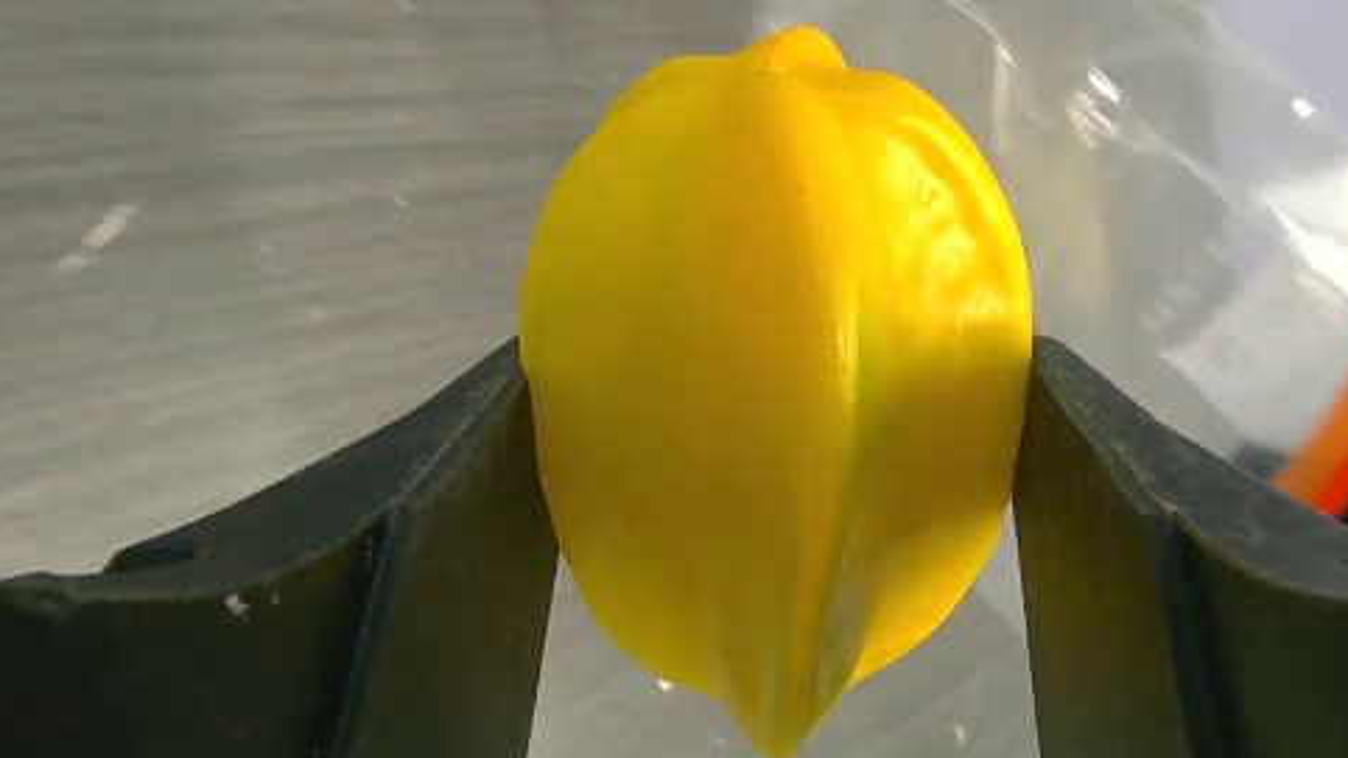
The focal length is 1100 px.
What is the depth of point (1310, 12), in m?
0.758
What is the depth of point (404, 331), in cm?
34.0
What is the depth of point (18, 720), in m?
0.043
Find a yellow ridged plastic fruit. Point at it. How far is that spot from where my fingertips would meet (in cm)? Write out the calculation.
Where the fingertips would meet: at (781, 354), depth ≈ 14.9 cm
Yellow ridged plastic fruit: at (776, 323), depth ≈ 10.7 cm
Ahead = object depth − fingertip depth = 10.7 − 14.9 = -4.2 cm
Right of the fingertips ≈ 0.0 cm
Down from the fingertips ≈ -0.8 cm
Distance = √(ahead² + right² + down²) = √((-4.2)² + 0.0² + (-0.8)²) = 4.3 cm
